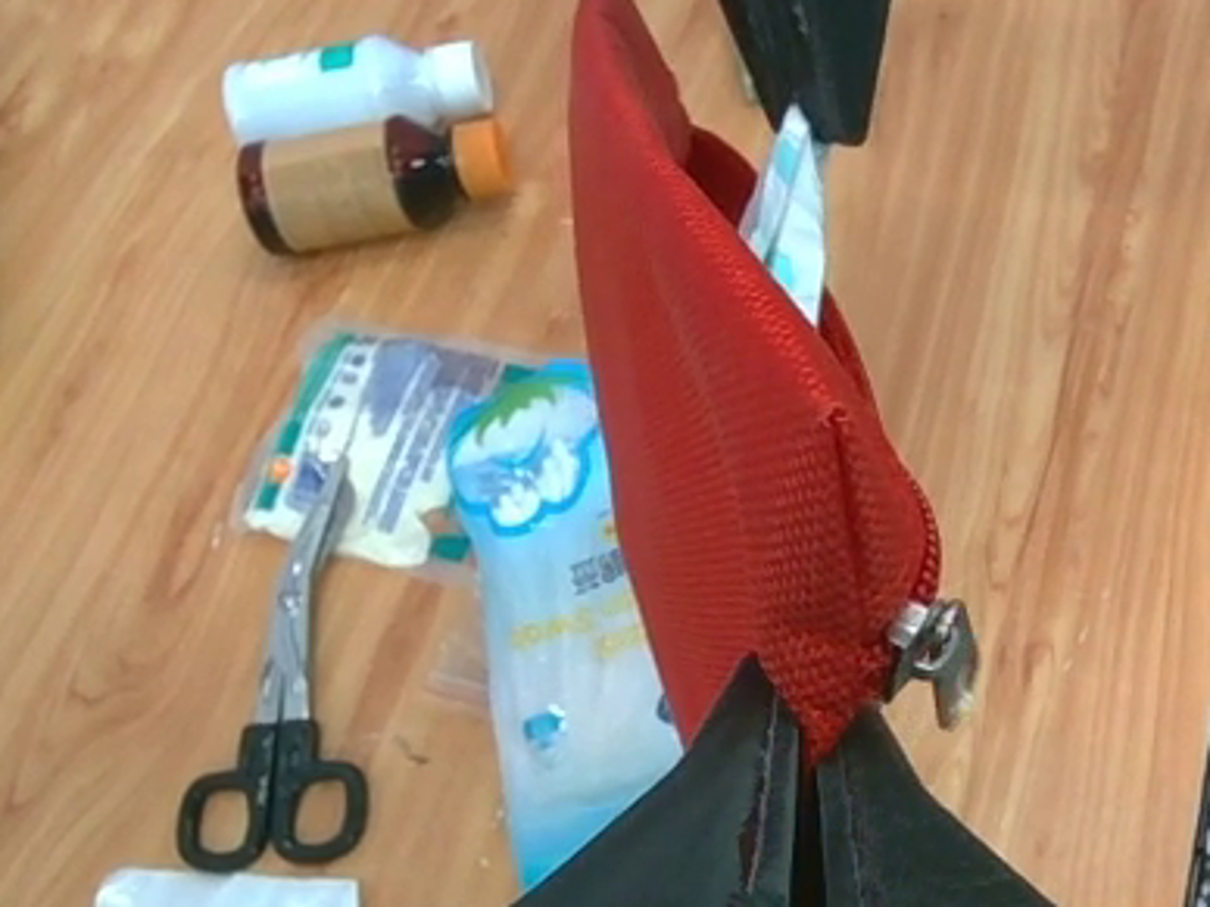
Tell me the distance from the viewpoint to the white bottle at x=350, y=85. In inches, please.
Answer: about 20.7 inches
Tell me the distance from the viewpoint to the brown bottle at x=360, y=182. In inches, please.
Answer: about 20.1 inches
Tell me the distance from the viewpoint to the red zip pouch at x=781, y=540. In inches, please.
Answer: about 5.1 inches
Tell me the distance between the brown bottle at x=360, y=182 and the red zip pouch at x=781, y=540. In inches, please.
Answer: about 17.2 inches
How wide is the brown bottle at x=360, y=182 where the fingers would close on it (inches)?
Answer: about 1.6 inches
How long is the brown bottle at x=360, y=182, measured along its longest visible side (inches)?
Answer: about 3.9 inches
